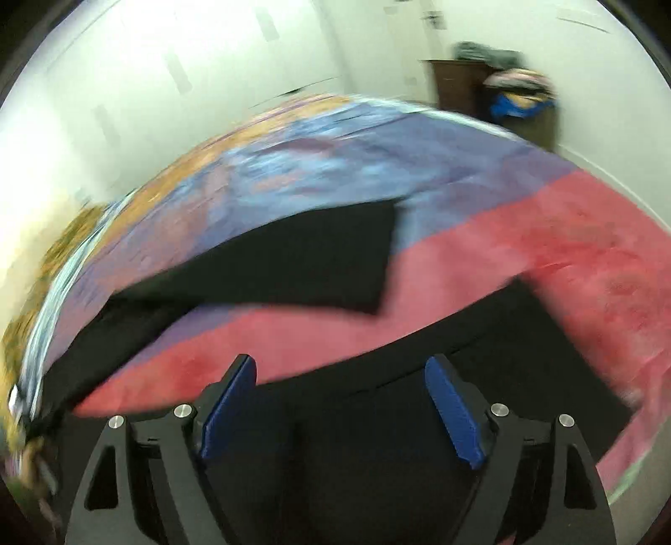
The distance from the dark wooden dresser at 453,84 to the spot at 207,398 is one hundred eighty-seven centimetres.
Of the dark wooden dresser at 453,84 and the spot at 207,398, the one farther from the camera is the dark wooden dresser at 453,84.
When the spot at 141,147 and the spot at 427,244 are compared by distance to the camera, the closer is the spot at 427,244.
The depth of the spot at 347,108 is fifty-five centimetres.
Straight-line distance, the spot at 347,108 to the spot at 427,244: fifty-five centimetres.
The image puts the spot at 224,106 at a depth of one hundred fifty-six centimetres.
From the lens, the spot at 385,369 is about fourteen centimetres away.
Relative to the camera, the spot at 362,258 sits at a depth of twenty centimetres.
